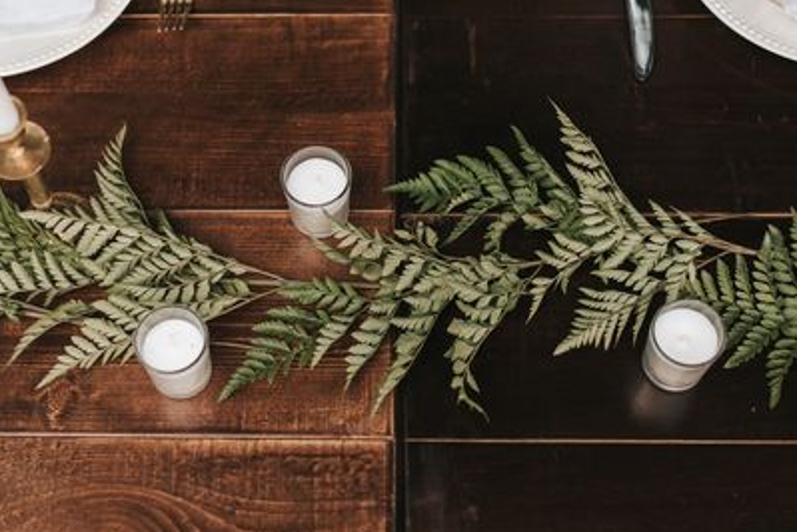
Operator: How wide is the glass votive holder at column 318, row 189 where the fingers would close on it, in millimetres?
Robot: approx. 49 millimetres
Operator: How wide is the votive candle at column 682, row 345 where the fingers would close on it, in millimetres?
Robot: approx. 50 millimetres
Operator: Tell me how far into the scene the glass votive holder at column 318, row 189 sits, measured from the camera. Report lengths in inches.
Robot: approx. 52 inches
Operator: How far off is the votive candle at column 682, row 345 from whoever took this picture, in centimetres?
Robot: approx. 125 centimetres
